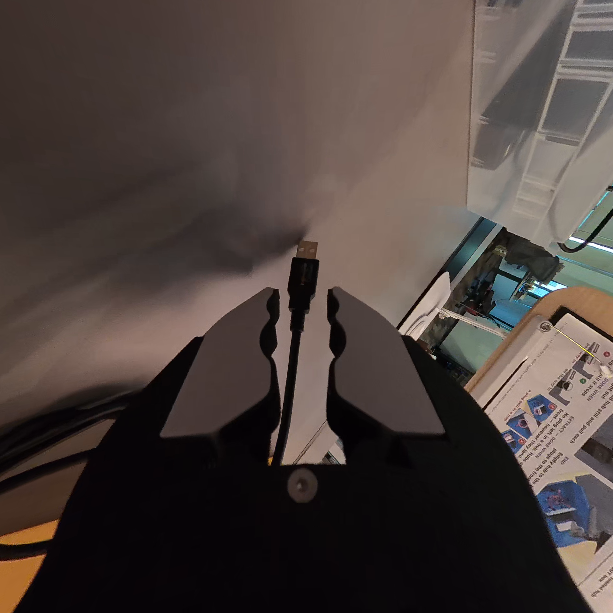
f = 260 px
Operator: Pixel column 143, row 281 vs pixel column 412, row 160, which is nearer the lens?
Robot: Pixel column 143, row 281.
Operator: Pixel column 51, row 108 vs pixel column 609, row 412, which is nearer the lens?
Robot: Pixel column 51, row 108.
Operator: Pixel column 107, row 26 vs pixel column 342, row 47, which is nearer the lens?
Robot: Pixel column 107, row 26.
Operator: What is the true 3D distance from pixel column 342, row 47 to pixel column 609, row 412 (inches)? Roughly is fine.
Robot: About 18 in.
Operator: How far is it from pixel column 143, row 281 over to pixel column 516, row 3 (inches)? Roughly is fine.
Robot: About 9 in.
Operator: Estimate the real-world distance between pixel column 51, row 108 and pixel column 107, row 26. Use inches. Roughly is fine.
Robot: About 1 in.
